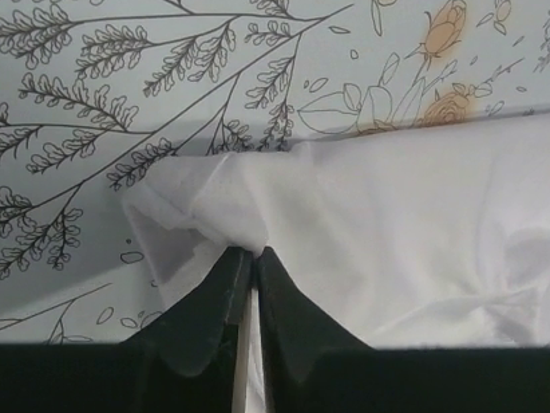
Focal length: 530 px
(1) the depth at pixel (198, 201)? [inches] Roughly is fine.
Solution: roughly 5 inches
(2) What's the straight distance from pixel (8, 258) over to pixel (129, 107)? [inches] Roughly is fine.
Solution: roughly 2 inches
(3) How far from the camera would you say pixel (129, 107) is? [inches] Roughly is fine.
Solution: roughly 5 inches
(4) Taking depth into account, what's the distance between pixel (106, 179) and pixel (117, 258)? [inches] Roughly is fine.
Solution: roughly 1 inch
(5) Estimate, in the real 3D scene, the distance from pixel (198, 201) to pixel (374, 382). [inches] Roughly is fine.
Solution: roughly 4 inches
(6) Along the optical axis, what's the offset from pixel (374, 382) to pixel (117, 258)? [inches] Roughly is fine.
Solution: roughly 4 inches
